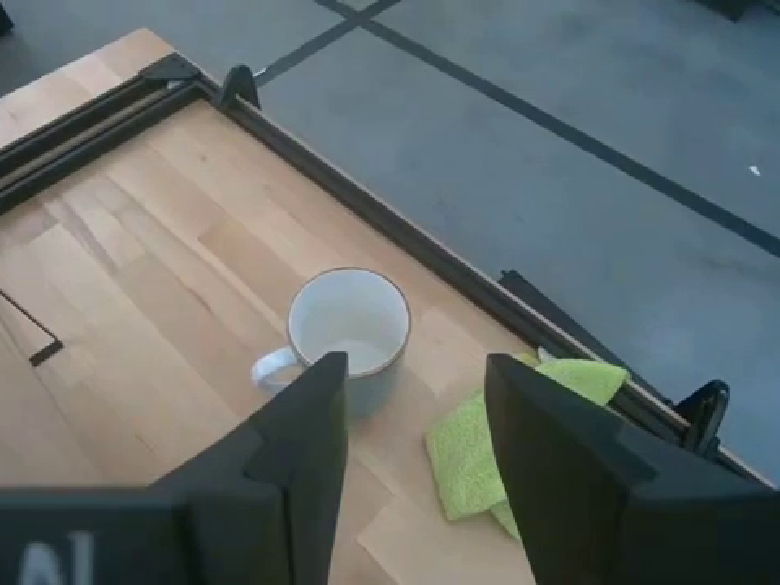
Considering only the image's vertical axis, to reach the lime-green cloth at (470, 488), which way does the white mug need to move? Down
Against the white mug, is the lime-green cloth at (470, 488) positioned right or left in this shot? Right
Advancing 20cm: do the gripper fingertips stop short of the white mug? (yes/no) Yes
